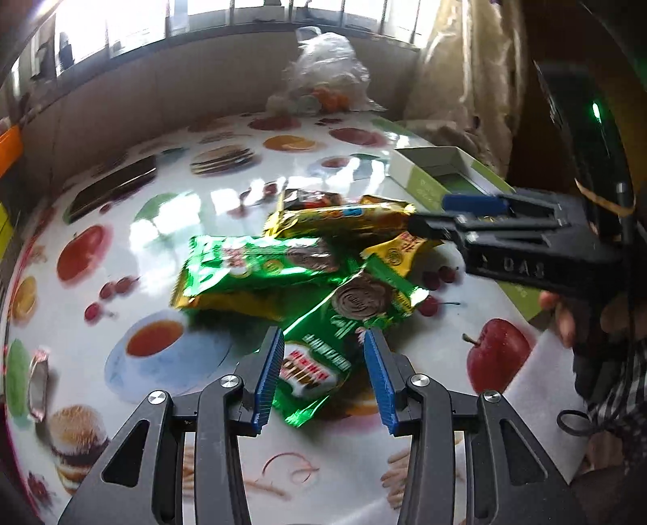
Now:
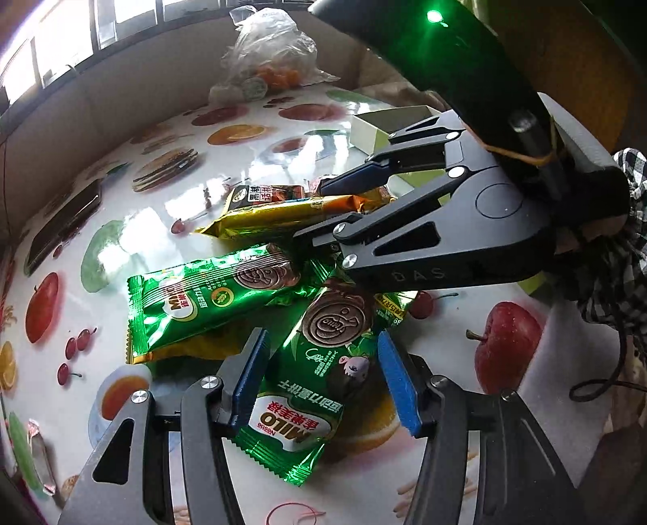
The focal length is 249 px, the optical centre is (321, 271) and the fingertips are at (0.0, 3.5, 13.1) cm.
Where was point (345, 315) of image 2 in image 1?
[367, 297]
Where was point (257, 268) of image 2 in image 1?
[305, 253]
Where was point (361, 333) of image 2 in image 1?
[377, 314]
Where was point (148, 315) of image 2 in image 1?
[205, 267]
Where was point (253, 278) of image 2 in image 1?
[301, 259]
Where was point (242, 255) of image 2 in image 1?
[294, 241]
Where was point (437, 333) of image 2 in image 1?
[437, 331]
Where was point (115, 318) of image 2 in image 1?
[160, 272]
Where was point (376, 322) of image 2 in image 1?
[391, 309]
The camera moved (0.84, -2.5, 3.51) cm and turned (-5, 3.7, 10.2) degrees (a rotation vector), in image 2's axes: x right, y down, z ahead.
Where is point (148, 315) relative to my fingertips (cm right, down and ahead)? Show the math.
In image 1: (205, 267)
Lens distortion: too large to triangulate
Depth by eye ≈ 11.1 cm
Right of the camera ≈ -9.5 cm
Down from the camera ≈ 2.4 cm
From the fingertips = (right, down, depth) − fingertips = (-9.5, 2.4, 11.1) − (0.0, 3.5, 13.1) = (-9.5, -1.1, -2.0) cm
Between the fingers? no
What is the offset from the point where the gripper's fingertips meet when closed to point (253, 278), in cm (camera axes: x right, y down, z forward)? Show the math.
In image 1: (301, 259)
Lens distortion: small
Without the rotation = (301, 259) rotated by (5, -3.7, -10.2) degrees = (281, 242)
Parallax in y = 242 − 278 = -36 px
Pixels from centre = 242 − 271 = -29 px
Depth = (focal length × move down − pixels from centre × move ahead) / parallax = (249 × (-2.5) − (-29) × 3.51) / (-36) = (-622.5 − (-101.79)) / (-36) = -520.71 / (-36) = 14.5 cm
Right of the camera ≈ -4.1 cm
Down from the camera ≈ 0.4 cm
From the fingertips = (right, down, depth) − fingertips = (-4.1, 0.4, 14.5) − (0.0, 3.5, 13.1) = (-4.1, -3.1, 1.4) cm
Between the fingers? no
